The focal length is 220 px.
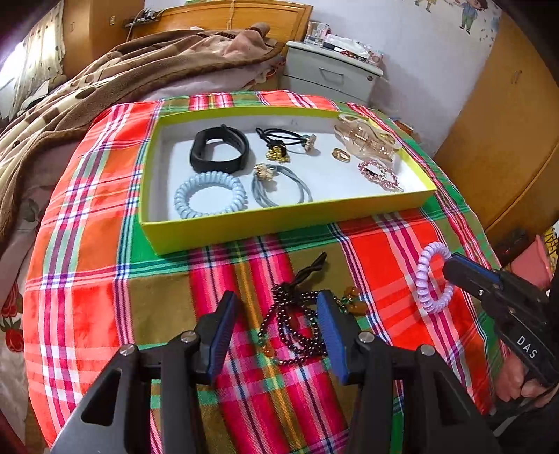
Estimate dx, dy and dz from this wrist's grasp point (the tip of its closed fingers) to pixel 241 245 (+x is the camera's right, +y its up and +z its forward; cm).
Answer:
(-2.3, 3.1, 1.4)

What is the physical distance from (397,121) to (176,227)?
128.4 cm

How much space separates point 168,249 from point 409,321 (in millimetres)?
182

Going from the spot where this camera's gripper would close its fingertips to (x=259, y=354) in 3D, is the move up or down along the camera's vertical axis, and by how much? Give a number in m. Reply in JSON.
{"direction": "down", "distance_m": 0.031}

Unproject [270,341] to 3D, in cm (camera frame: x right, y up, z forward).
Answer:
(-0.4, -5.9, 11.6)

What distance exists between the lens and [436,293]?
0.503 feet

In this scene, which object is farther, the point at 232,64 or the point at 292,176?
the point at 232,64

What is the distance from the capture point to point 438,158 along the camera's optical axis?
1.023 meters

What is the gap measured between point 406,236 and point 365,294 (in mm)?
86

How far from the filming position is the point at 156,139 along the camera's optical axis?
0.535 ft

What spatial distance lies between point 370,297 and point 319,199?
0.299 ft

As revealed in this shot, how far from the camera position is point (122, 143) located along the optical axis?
0.184 meters

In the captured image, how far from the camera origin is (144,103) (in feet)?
0.781

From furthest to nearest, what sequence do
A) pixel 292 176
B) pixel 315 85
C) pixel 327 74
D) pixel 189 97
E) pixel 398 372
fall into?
pixel 315 85 > pixel 327 74 > pixel 189 97 > pixel 292 176 > pixel 398 372

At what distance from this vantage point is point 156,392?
8.4 centimetres

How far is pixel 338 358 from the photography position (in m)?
0.073

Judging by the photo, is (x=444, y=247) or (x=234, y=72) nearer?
(x=444, y=247)

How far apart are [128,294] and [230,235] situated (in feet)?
0.258

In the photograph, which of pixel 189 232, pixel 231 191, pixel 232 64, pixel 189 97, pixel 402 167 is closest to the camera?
pixel 189 232

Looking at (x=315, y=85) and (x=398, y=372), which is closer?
(x=398, y=372)

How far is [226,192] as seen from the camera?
0.546 ft

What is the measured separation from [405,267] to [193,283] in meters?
0.167

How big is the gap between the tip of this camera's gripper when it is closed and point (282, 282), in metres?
0.010

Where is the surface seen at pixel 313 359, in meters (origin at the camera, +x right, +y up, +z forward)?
(0.022, -0.071, 0.112)

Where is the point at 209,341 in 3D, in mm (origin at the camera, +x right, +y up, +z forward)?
(-26, -40, 75)

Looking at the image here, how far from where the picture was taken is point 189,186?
0.517ft

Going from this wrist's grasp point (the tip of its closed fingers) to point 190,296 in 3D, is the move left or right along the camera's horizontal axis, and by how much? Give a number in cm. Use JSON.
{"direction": "left", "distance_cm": 5.1}
